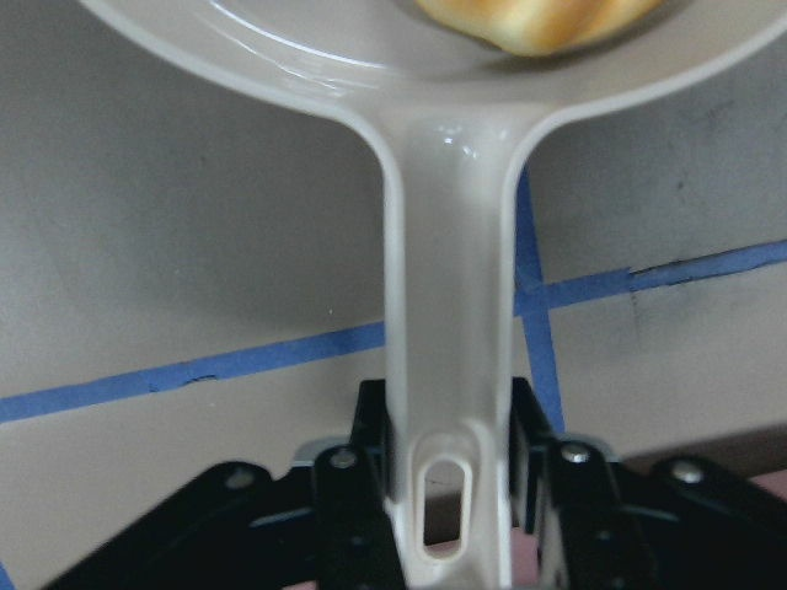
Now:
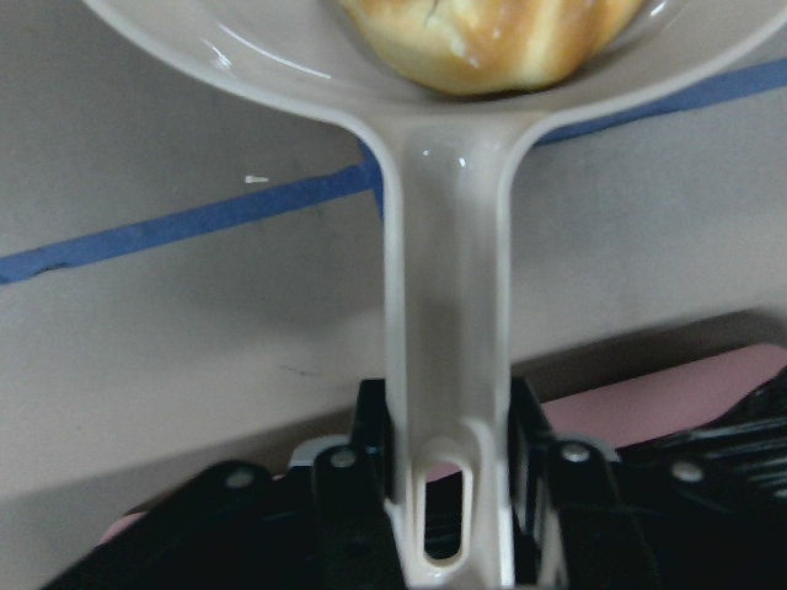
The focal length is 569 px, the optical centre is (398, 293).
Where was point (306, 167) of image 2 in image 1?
hidden
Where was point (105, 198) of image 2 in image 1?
[259, 316]
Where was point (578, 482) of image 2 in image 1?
on the gripper
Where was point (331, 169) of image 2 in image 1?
hidden
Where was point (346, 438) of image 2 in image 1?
on the gripper
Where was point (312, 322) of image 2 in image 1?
hidden
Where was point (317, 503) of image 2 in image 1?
on the gripper
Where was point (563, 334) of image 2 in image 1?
hidden
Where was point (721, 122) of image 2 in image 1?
out of view
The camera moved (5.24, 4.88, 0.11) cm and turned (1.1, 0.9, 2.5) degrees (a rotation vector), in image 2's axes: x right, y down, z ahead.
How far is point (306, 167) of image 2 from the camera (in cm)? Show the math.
Same point in image 1: hidden, so can't triangulate
Depth by eye: about 20.9 cm
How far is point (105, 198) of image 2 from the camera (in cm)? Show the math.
Same point in image 1: (259, 316)
Lens distortion: small
Corrected for the turn = (259, 316) rotated by (-1.1, -0.9, -2.5) degrees = (251, 333)
Parallax in x = 251 - 105 = 146 px
Pixels from centre = 251 - 398 = -147 px
Depth = (focal length * move right - pixels from centre * move ahead) / parallax = (569 * 5.24 - (-147) * 0.11) / 146 = (2981.56 - (-16.17)) / 146 = 2997.73 / 146 = 20.5 cm
